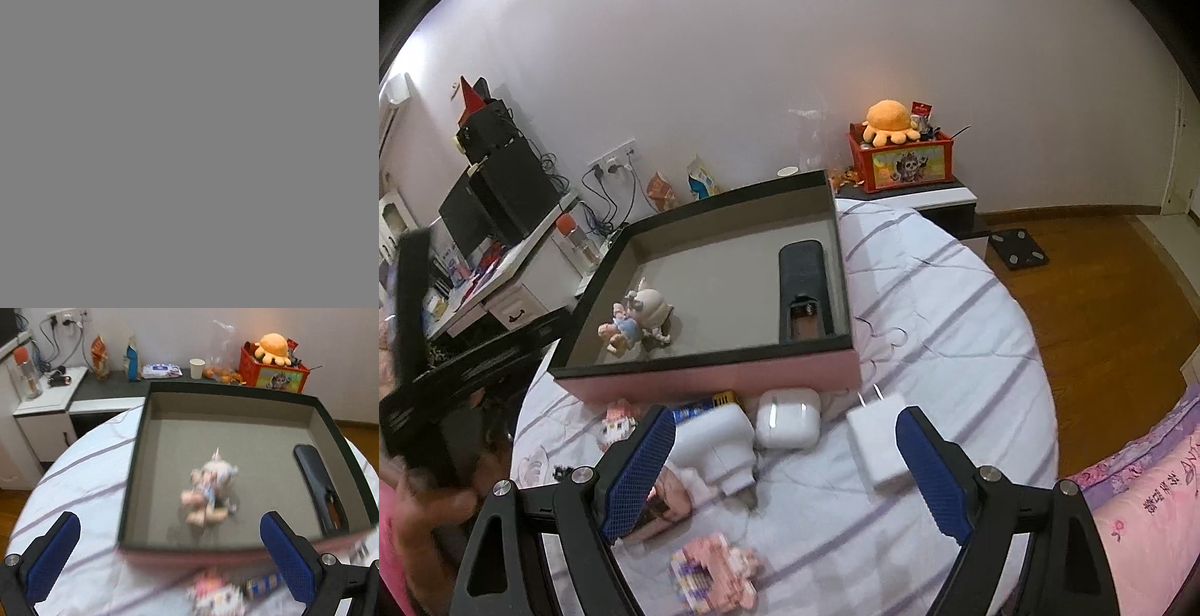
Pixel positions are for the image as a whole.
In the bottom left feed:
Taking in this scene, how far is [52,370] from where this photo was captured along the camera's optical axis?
95.3cm

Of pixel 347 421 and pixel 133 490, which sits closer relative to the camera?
pixel 133 490

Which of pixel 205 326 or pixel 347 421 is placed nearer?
pixel 205 326

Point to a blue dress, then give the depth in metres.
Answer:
(211, 490), 0.206 metres

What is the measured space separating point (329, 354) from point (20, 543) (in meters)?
1.62

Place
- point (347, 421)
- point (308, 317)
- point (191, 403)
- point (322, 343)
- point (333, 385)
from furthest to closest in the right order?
point (347, 421) → point (333, 385) → point (322, 343) → point (308, 317) → point (191, 403)

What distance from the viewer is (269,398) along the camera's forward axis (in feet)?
1.03

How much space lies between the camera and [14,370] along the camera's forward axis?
2.238ft

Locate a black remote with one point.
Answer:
(318, 483)

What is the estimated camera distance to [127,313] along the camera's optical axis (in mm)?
837

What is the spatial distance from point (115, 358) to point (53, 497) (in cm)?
101.0

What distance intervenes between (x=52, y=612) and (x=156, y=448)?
23.8cm

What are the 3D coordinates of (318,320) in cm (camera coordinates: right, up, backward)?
(77.5, 78.8, -89.4)

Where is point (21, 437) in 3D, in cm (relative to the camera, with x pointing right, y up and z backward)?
(-82.4, 11.4, -82.9)

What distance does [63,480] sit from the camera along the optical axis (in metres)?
0.24

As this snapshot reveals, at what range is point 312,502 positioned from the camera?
249mm

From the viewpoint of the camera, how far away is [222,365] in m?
1.02

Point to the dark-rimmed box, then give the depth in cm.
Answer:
(135, 466), 21.1 cm

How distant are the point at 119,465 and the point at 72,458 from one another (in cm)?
7.1

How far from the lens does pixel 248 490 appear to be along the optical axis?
256mm
